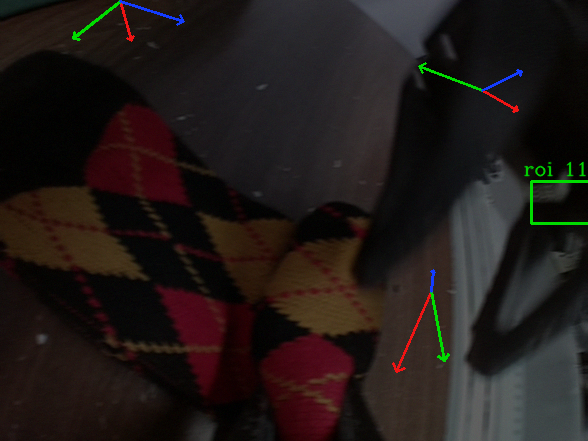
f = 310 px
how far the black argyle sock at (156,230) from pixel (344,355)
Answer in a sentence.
The distance is about 0.064 m.

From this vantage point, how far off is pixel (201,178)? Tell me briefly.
Close to 0.104 m.

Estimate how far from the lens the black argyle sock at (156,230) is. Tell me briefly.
Maybe 0.085 m.

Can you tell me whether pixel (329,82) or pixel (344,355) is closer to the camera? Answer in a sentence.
Pixel (344,355) sits closer.

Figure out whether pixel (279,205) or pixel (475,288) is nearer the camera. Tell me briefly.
Looks like pixel (279,205).

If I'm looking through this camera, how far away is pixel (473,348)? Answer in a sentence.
It's 0.080 m away.

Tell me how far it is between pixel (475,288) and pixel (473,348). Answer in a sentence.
I get 0.167 m.

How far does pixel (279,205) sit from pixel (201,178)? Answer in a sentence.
I get 0.044 m.

